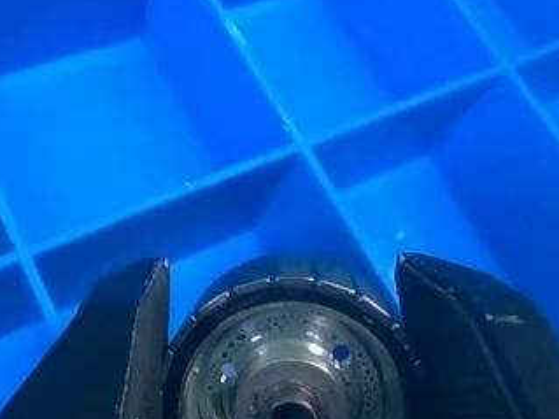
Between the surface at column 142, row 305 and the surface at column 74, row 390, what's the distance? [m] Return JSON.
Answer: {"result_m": 0.018}
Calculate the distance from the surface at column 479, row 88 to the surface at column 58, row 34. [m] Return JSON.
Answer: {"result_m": 0.090}
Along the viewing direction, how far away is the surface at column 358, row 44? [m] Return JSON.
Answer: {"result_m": 0.178}
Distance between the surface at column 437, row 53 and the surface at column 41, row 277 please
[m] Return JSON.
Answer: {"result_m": 0.099}
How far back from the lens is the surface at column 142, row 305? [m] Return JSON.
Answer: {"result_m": 0.081}
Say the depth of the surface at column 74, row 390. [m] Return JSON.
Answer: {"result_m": 0.064}
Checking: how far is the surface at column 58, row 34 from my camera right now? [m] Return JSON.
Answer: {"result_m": 0.147}
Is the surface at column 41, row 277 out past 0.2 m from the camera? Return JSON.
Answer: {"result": false}
